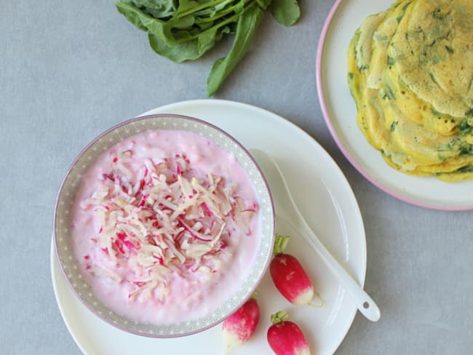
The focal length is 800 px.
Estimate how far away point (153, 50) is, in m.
0.593
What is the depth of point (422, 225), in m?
0.599
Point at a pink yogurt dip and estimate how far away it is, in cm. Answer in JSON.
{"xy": [148, 229], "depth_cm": 52.0}
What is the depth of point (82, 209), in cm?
53.6
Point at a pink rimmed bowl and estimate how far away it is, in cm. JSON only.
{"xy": [75, 184], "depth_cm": 53.6}
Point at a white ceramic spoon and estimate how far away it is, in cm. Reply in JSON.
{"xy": [308, 233], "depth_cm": 57.0}
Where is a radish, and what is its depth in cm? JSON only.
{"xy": [289, 274], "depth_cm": 56.4}
